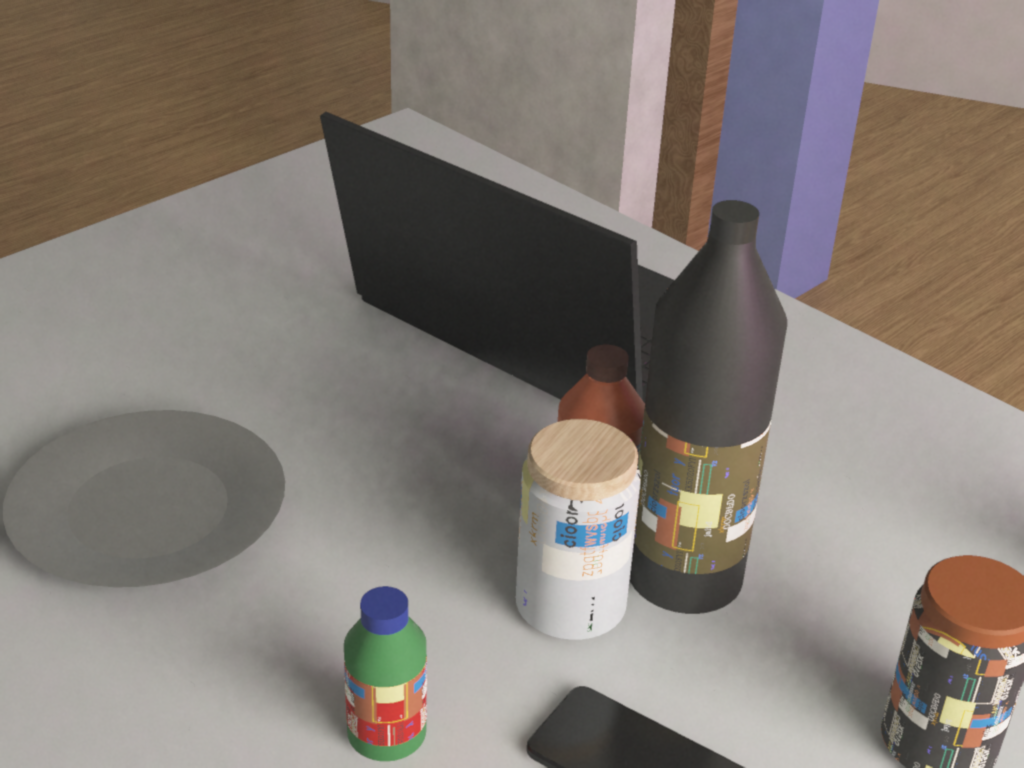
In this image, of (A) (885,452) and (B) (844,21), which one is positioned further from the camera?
(B) (844,21)

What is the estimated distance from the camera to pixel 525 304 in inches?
48.85

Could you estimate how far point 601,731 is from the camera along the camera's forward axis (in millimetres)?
979

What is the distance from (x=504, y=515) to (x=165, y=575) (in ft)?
0.87

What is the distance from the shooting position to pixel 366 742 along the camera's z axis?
95.5cm

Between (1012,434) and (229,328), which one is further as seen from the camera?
(229,328)

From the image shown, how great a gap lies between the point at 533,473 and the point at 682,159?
1607mm

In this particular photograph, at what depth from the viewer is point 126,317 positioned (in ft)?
4.52

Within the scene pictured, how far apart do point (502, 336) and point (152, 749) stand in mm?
487

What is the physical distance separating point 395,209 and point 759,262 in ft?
1.40

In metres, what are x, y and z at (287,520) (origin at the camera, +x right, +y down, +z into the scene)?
(-0.175, 0.106, 1.152)

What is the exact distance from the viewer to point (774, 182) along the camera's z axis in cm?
281.2

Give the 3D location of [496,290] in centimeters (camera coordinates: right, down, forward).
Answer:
(-1.3, -7.9, 125.6)

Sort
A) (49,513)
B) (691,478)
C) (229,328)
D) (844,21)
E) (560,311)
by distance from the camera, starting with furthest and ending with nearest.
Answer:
(844,21) → (229,328) → (560,311) → (49,513) → (691,478)

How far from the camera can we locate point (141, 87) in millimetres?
3701

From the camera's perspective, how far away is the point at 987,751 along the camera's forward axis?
94.5cm

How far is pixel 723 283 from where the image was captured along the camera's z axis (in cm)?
94.4
